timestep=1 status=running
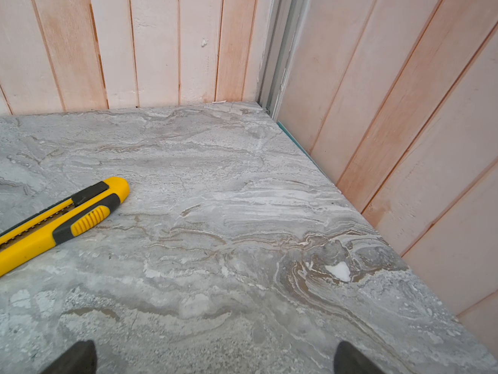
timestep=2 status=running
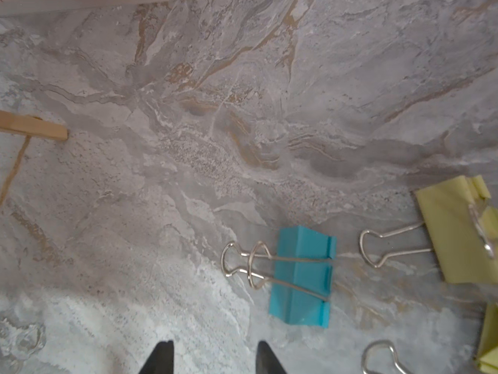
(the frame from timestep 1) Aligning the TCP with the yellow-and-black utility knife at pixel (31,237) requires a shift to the left.
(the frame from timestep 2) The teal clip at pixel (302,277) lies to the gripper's right.
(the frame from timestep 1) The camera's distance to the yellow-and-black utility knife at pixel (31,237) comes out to 0.196 meters.
